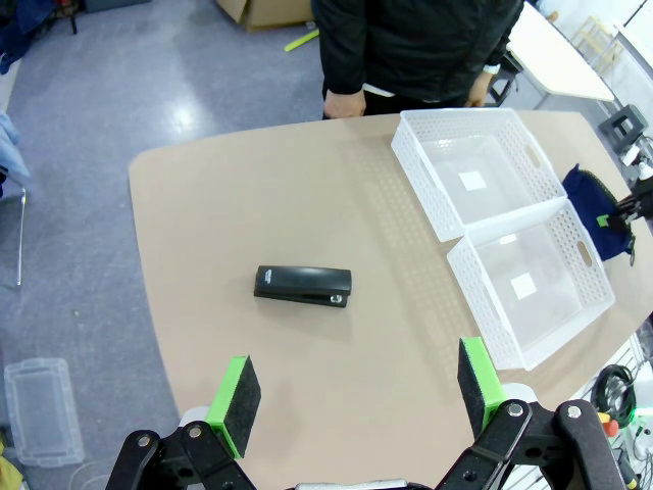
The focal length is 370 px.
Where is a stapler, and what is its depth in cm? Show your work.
Position in the image: (303, 285)
Edge pixels: (256, 280), (351, 289)
Size in the image = √((351 − 256)² + (289 − 280)²) = 95 px
Physical size ≈ 11.3 cm
Depth = focal length × physical size ÷ size in the image = 370 × 11.3 ÷ 95 = 44.0 cm
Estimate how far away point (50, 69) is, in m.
1.573
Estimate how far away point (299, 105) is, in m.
1.819
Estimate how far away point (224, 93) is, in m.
1.752
